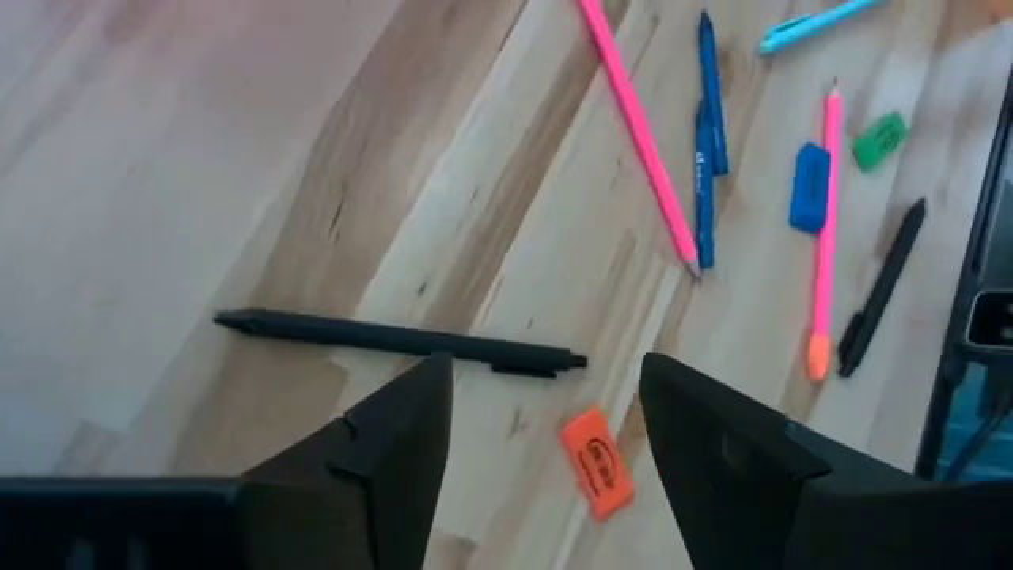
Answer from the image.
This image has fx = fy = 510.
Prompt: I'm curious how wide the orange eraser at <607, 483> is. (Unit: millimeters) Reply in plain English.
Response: The orange eraser at <607, 483> has a width of 21 mm.

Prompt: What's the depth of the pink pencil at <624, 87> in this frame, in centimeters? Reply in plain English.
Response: The range from the camera to the pink pencil at <624, 87> is 24.7 cm.

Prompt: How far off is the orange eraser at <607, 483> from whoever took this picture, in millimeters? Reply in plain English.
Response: In this image, the depth of the orange eraser at <607, 483> is roughly 230 mm.

